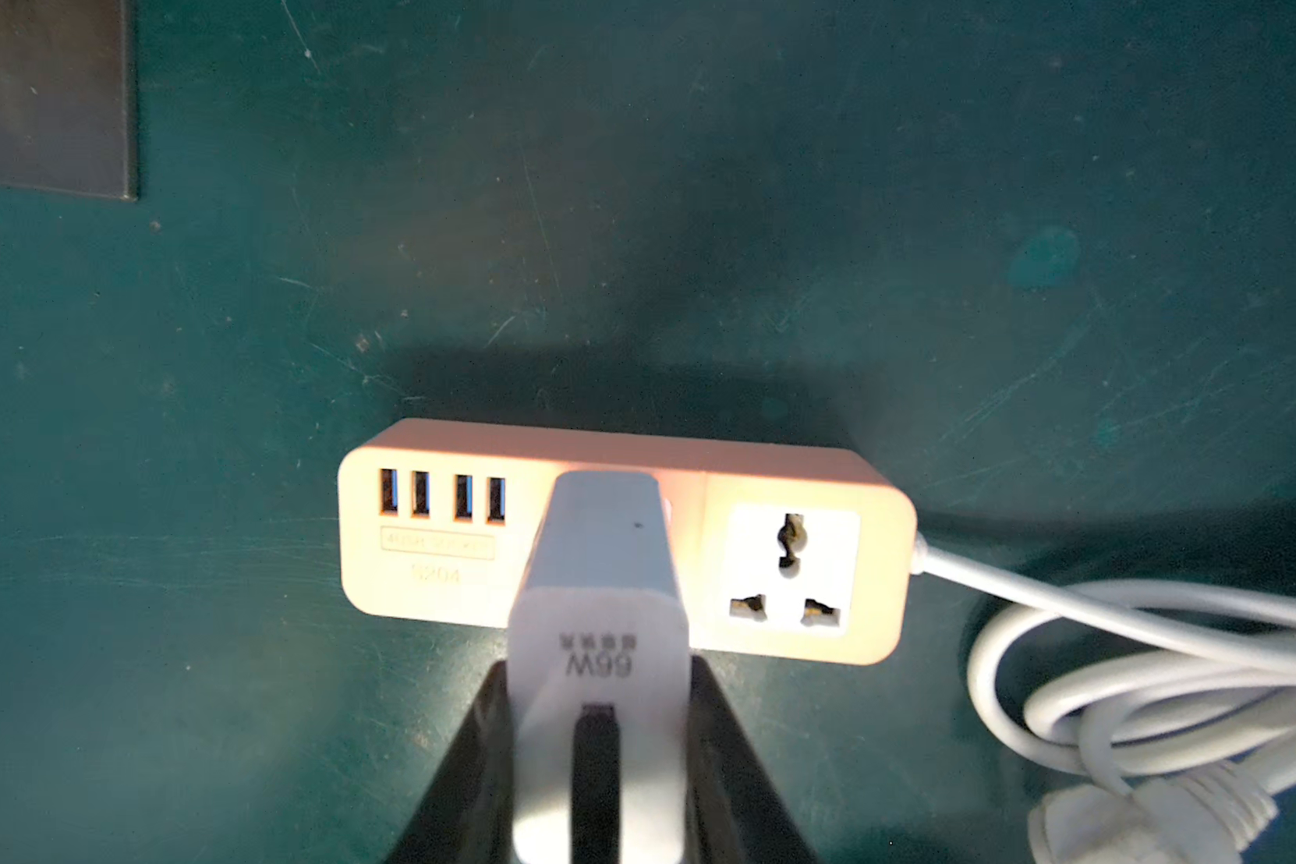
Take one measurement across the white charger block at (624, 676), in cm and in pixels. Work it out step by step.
True size ~ 2.7 cm
Edge pixels: (508, 676), (689, 676)
Apparent size = 689 - 508 = 181 px
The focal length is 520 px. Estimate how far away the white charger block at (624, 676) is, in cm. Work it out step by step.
Depth = focal length * true size / apparent size = 520 * 2.7 / 181 = 7.8 cm
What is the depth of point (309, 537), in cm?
18.7
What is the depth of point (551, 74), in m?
0.158
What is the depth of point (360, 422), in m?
0.179
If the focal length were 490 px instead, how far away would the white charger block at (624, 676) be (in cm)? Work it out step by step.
Depth = focal length * true size / apparent size = 490 * 2.7 / 181 = 7.3 cm
